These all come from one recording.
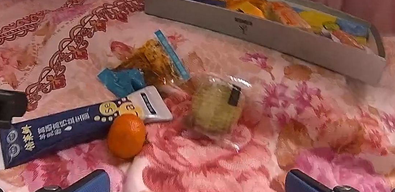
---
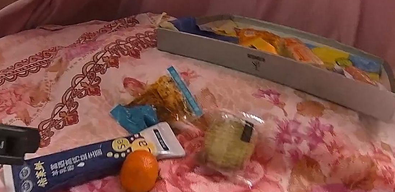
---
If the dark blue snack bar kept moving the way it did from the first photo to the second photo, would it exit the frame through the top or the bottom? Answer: The bottom.
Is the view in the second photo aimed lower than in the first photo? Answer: No.
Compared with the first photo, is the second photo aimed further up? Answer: Yes.
